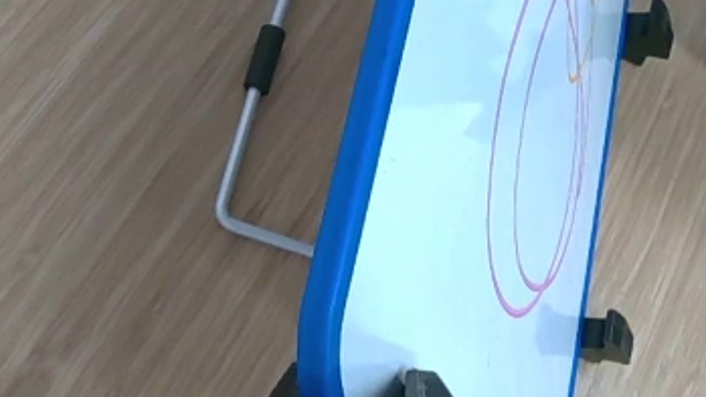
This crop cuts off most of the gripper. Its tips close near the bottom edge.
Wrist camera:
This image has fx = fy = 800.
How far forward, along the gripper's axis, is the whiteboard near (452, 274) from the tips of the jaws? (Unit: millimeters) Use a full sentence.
The fingertips would draw level with the whiteboard near (452, 274) after a forward move of 27 mm.
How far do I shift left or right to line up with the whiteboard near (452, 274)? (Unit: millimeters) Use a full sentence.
Relative to the jaws, the side-to-side position of the whiteboard near (452, 274) is 19 mm right.
